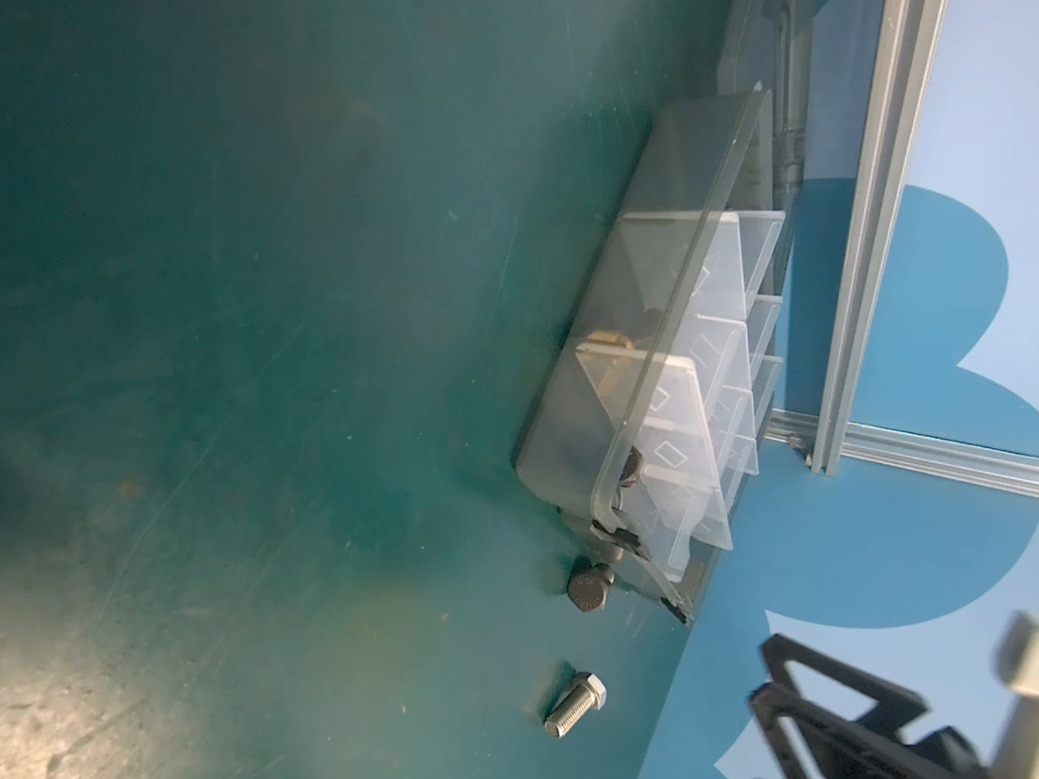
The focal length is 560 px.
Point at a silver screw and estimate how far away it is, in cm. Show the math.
Location: (575, 704)
Opposite edges: (547, 732), (599, 679)
Span in the image = sqrt((599 - 547)**2 + (732 - 679)**2) = 74 px
Physical span ~ 5.0 cm
Depth = focal length * physical span / span in the image = 560 * 5.0 / 74 = 37.8 cm
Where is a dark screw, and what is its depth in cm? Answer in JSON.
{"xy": [589, 586], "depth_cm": 34.0}
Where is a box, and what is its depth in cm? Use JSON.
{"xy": [567, 419], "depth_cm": 24.3}
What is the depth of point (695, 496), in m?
0.331
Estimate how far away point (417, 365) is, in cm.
18.4
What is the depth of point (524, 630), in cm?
30.8
